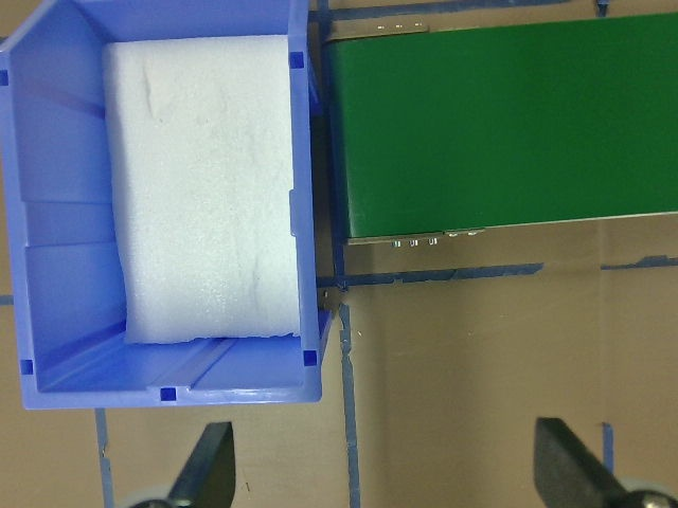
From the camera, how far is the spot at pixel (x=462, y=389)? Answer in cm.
It's roughly 47.6 cm from the lens.
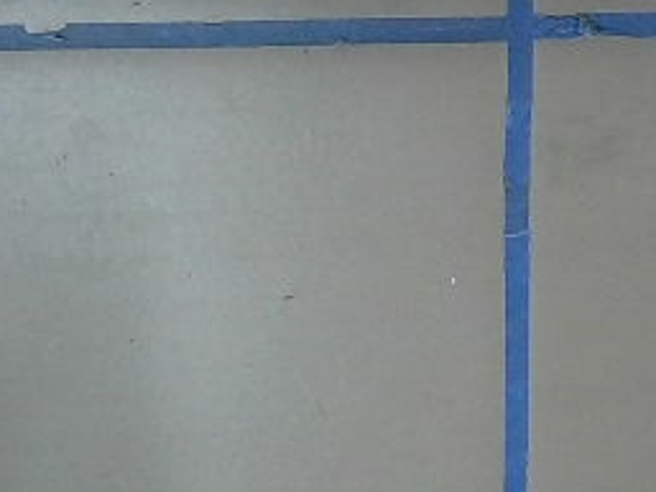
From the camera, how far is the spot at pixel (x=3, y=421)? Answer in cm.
It's roughly 51.6 cm from the lens.
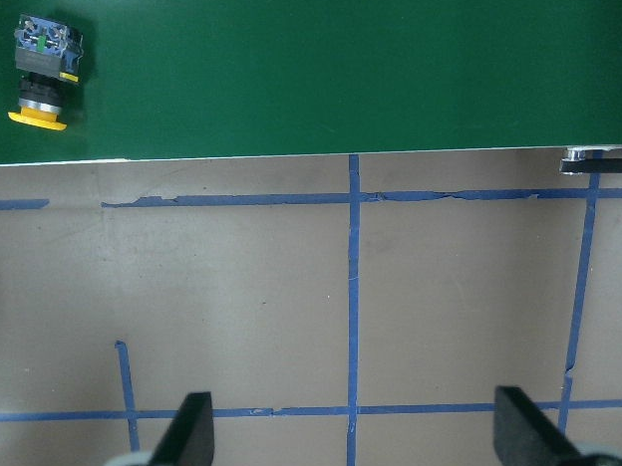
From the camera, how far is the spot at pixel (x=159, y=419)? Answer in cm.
It's roughly 51.6 cm from the lens.
